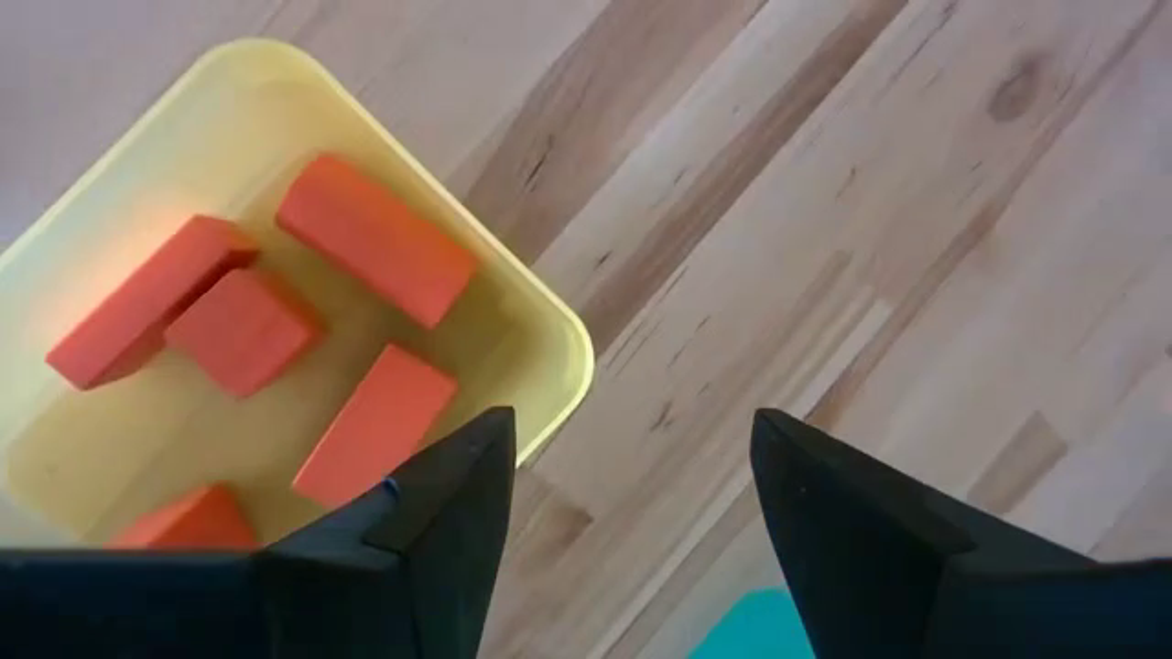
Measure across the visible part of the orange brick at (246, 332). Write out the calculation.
Physical size ≈ 3.0 cm
Opposite edges: (207, 293), (282, 368)
Size in pixels = sqrt((282 - 207)^2 + (368 - 293)^2) = 106 px
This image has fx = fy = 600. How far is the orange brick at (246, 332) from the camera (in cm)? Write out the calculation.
Distance = focal length * physical size / size in pixels = 600 * 3.0 / 106 = 17.0 cm
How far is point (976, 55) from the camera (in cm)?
25.5
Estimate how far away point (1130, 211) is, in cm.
28.3
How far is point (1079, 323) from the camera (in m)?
0.28
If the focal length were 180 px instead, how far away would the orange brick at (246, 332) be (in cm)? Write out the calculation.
Distance = focal length * physical size / size in pixels = 180 * 3.0 / 106 = 5.1 cm
